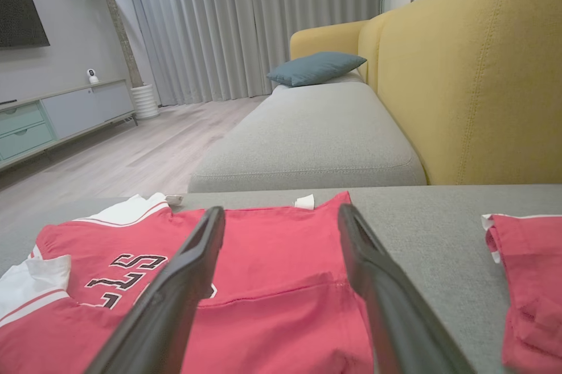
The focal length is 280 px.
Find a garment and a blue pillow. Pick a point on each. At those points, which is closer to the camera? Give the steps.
Garment: pixel (281, 320), depth ≈ 21.9 cm
Blue pillow: pixel (308, 70), depth ≈ 160.4 cm
Compare the depths: 21.9 < 160.4
Answer: garment
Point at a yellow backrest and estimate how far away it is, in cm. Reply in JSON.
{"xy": [508, 66], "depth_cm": 41.1}
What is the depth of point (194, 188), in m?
0.685
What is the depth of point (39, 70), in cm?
232.8
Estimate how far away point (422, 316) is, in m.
0.064
